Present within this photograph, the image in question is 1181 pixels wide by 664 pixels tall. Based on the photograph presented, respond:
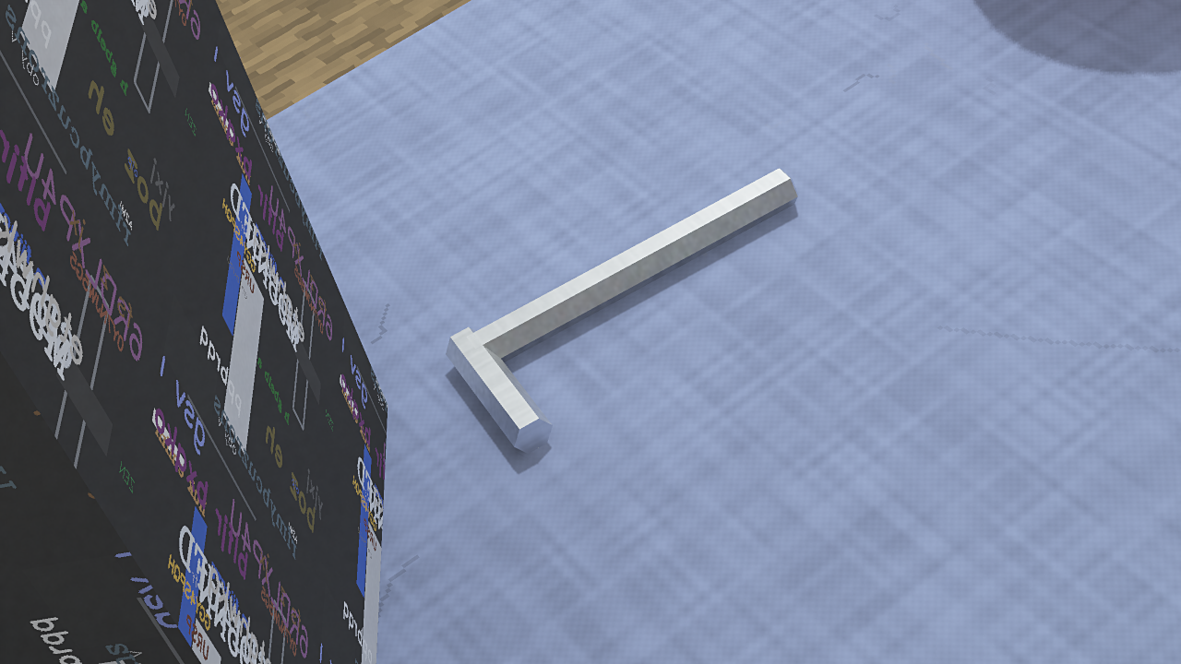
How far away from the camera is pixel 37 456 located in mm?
161

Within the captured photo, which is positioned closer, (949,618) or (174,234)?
(174,234)

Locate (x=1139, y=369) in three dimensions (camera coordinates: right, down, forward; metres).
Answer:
(0.084, 0.006, 0.267)

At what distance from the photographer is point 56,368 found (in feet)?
0.532

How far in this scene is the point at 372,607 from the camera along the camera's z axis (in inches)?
10.21

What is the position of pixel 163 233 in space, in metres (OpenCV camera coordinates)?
(-0.048, -0.011, 0.197)

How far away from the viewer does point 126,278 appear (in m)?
0.184

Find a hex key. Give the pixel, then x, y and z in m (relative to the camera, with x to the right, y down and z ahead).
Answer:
[595,295], at (0.001, -0.006, 0.295)

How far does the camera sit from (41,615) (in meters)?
0.178

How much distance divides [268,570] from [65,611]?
38 mm

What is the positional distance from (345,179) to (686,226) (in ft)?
0.245

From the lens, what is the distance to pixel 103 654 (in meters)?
0.184

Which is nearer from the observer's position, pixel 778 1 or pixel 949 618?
pixel 949 618

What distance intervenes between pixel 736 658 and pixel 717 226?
84 millimetres

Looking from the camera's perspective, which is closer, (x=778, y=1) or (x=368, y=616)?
(x=368, y=616)

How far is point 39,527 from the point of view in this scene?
0.552 feet

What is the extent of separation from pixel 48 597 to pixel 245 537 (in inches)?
1.35

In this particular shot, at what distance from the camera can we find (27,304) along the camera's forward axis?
0.519 ft
